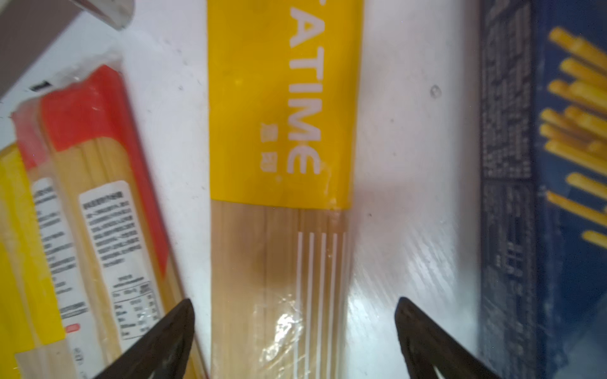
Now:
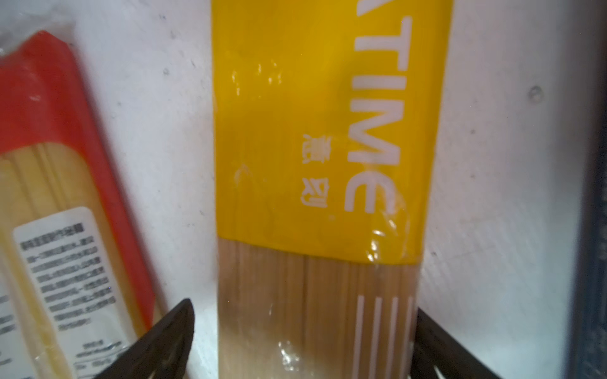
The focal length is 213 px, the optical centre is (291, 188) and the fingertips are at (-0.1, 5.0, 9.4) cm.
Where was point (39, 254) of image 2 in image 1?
[94, 212]
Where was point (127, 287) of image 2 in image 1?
[149, 239]
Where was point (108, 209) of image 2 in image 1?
[139, 183]
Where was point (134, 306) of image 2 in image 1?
[153, 253]
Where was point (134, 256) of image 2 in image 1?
[155, 219]
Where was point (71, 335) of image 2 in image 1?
[111, 270]
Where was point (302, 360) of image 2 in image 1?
[265, 285]
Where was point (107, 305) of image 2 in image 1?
[135, 250]
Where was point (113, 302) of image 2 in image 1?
[139, 248]
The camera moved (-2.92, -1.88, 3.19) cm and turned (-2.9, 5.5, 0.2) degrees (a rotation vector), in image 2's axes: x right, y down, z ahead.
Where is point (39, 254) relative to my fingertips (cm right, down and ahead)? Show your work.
In image 1: (94, 212)
Lens distortion: small
With the camera's turn undone = (94, 212) rotated by (2.9, -5.5, -0.2) degrees = (53, 204)
Shift in y = 204 − 254 = -50 px
Pixels from centre = 204 − 188 = 16 px
Depth = (focal length × move down − pixels from centre × move ahead) / shift = (213 × (-1.88) − 16 × 3.19) / (-50) = (-400.44 − 51.04) / (-50) = -451.48 / (-50) = 9.0 cm
Right of the camera ≈ -10.7 cm
Down from the camera ≈ 2.6 cm
Offset = (right, down, depth) − fingertips = (-10.7, 2.6, 9.0) − (-0.1, 5.0, 9.4) = (-10.6, -2.4, -0.4) cm
Between the fingers? no
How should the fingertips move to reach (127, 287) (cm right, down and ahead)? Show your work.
In image 1: (149, 239)
Lens distortion: small
With the camera's turn undone = (149, 239) rotated by (2.9, -5.5, -0.2) degrees = (119, 232)
Shift in y = 232 − 287 = -55 px
Pixels from centre = 232 − 188 = 44 px
Depth = (focal length × move down − pixels from centre × move ahead) / shift = (213 × (-1.88) − 44 × 3.19) / (-55) = (-400.44 − 140.36) / (-55) = -540.8 / (-55) = 9.8 cm
Right of the camera ≈ -7.6 cm
Down from the camera ≈ 4.3 cm
Offset = (right, down, depth) − fingertips = (-7.6, 4.3, 9.8) − (-0.1, 5.0, 9.4) = (-7.5, -0.7, 0.4) cm
Between the fingers? no
